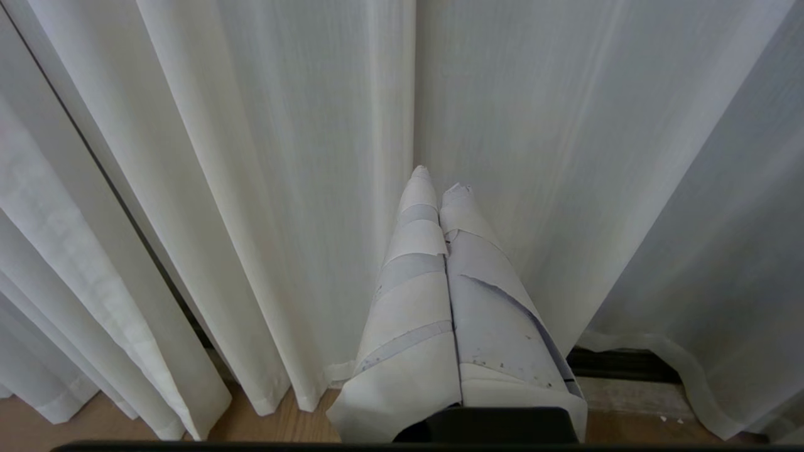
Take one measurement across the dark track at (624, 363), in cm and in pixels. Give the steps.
Actual span: about 7.3 cm
Opposite edges: (623, 379), (625, 349)
Span in pixels = sqrt((625 - 623)^2 + (379 - 349)^2) = 30 px
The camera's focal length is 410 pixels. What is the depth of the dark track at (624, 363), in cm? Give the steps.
Depth = focal length * actual span / span in pixels = 410 * 7.3 / 30 = 99.8 cm
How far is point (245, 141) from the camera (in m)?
0.551
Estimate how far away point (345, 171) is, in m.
0.608
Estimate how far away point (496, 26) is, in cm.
46.4
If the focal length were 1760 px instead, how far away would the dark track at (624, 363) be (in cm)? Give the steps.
Depth = focal length * actual span / span in pixels = 1760 * 7.3 / 30 = 428.3 cm
